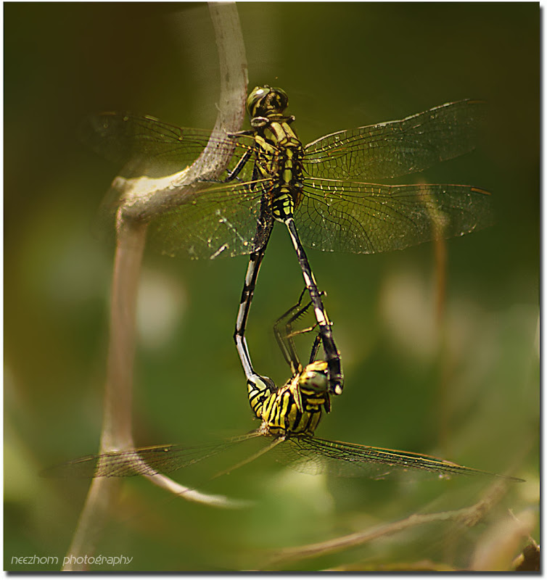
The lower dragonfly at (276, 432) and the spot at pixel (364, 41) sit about 2.3 in from each other.
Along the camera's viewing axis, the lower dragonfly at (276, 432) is 4.6 in out.
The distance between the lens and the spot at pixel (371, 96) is 4.8 in.
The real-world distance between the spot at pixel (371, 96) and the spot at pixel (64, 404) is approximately 2.5 in.
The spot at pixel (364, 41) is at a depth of 4.8 in.
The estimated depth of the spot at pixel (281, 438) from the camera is 4.6 in.
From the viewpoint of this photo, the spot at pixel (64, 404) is 4.9 in away.
